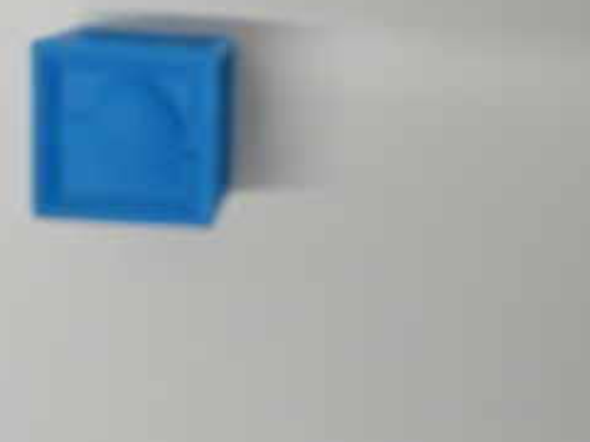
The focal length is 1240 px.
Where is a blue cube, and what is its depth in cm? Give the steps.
Pixel: (129, 104)
Edge pixels: (35, 122), (229, 129)
Size in the image = √((229 − 35)² + (129 − 122)²) = 194 px
Actual size ≈ 5.7 cm
Depth = focal length × actual size / size in the image = 1240 × 5.7 / 194 = 36.4 cm
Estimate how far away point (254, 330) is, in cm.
43.2
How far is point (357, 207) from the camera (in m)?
0.423
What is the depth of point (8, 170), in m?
0.419
